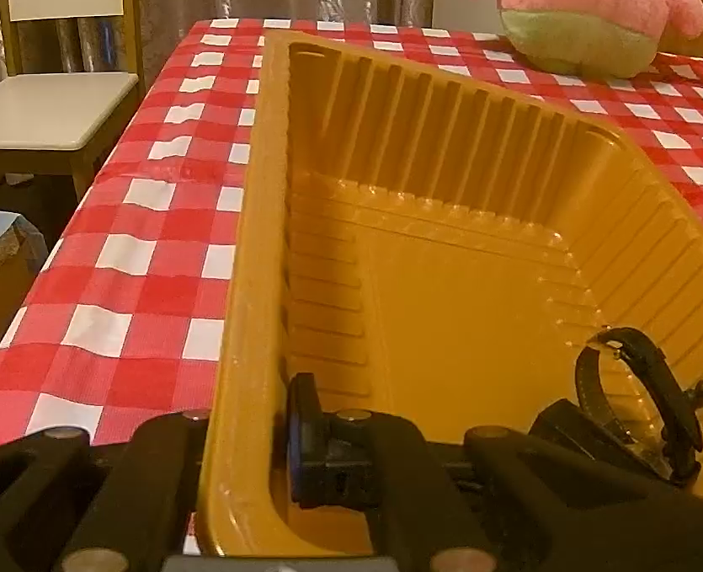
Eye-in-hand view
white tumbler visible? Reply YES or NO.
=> NO
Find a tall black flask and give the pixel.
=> I can't answer that: there isn't a tall black flask in the photo.
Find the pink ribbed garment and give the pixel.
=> I can't answer that: there isn't a pink ribbed garment in the photo.
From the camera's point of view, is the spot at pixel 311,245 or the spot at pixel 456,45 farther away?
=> The spot at pixel 456,45, I'd say.
